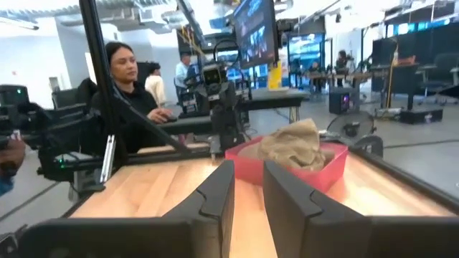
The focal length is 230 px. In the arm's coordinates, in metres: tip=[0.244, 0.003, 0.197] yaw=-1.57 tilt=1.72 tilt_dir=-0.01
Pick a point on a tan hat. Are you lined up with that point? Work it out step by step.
Tan hat: pixel (294, 146)
Where the gripper would land if lowered vertically: below the picture
Error right in the picture ≈ 0.127 m
Error up in the picture ≈ 0.411 m
Picture right, in the arm's axes = (cos(yaw), sin(yaw)) = (cos(-1.57), sin(-1.57)) = (0.001, -1.000)
Picture up, in the arm's axes = (-sin(yaw), cos(yaw)) = (1.000, 0.001)
Move = error right × picture right + error up × picture up = 0.127 × (0.001, -1.000) + 0.411 × (1.000, 0.001) = (0.411, -0.127) m
Goal = tip + move = (0.244, 0.003) + (0.411, -0.127) = (0.655, -0.124) m
Distance to move = √(0.411² + (-0.127)²) = 0.430 m
Lined up (within 0.02 m)? 0.430 ≥ 0.02, so no
